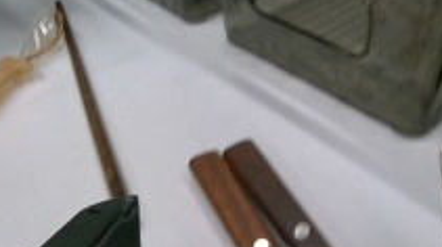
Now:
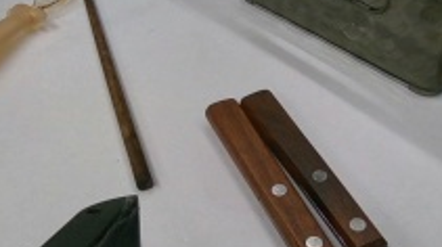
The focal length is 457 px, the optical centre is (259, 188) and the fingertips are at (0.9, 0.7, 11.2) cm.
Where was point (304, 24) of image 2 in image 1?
[288, 65]
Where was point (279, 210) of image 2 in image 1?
out of view
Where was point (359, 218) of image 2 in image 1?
out of view
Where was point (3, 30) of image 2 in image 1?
out of view
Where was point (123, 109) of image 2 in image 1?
[108, 161]
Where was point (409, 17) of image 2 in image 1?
[388, 60]
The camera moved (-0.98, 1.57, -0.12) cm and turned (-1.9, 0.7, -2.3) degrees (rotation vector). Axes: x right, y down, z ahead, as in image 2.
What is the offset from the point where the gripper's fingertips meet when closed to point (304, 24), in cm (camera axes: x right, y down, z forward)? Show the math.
Same point in image 1: (288, 65)
Lens distortion: small
With the camera's turn undone = (288, 65) rotated by (1.9, -0.7, 2.3) degrees = (288, 50)
Disparity in y = 50 - 24 = 26 px
Pixels from centre = 50 - 188 = -138 px
Depth = (focal length * move down - pixels from centre * move ahead) / disparity = (457 * 1.57 - (-138) * (-0.12)) / 26 = (717.49 - 16.56) / 26 = 700.93 / 26 = 27.0 cm
Right of the camera = (x - centre x) * depth / focal length = (304 - 259) * 27.0 / 457 = 2.7 cm
Down from the camera = (y - centre y) * depth / focal length = (24 - 188) * 27.0 / 457 = -9.7 cm
From the fingertips = (right, down, depth) - fingertips = (2.7, -9.7, 27.0) - (0.9, 0.7, 11.2) = (1.8, -10.4, 15.8) cm
Would closing now pinch that exact spot? no
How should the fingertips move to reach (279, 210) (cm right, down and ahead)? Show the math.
Same point in image 1: out of view, so can't triangulate
Depth by eye ~ 16.9 cm
Right of the camera = (x - centre x) * depth / focal length = (279 - 259) * 16.9 / 457 = 0.7 cm
Down from the camera = (y - centre y) * depth / focal length = (210 - 188) * 16.9 / 457 = 0.8 cm
From the fingertips = (right, down, depth) - fingertips = (0.7, 0.8, 16.9) - (0.9, 0.7, 11.2) = (-0.2, 0.1, 5.7) cm
Would closing now pinch that exact spot? no
